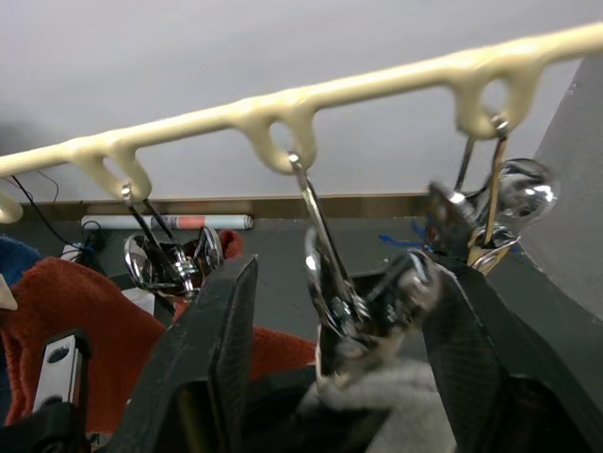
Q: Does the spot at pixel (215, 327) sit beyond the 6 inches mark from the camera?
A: No
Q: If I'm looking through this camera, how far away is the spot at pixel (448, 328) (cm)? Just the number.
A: 7.9
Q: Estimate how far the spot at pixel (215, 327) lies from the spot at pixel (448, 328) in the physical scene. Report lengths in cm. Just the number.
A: 4.9
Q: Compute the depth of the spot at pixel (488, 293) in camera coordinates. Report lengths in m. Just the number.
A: 0.074
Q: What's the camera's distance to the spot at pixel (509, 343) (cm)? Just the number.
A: 6.4
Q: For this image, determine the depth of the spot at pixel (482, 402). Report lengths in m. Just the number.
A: 0.065
